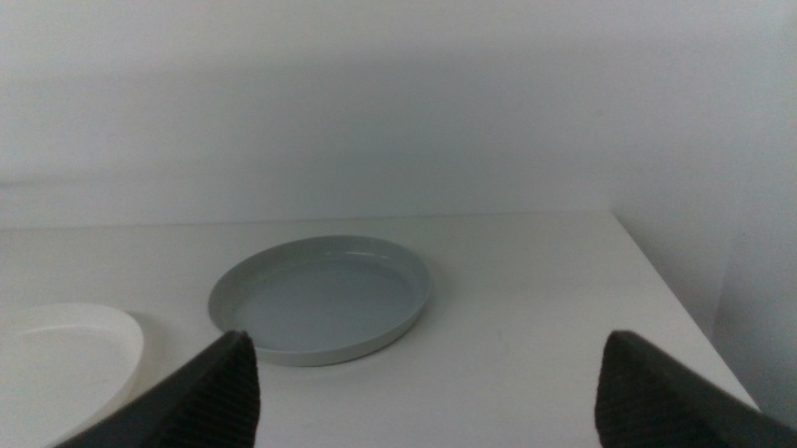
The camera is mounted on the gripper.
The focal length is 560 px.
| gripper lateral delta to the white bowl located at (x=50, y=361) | Left: 27.1 cm |
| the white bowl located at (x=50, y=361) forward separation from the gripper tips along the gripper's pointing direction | 26.3 cm |
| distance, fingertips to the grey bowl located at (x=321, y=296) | 38.4 cm |
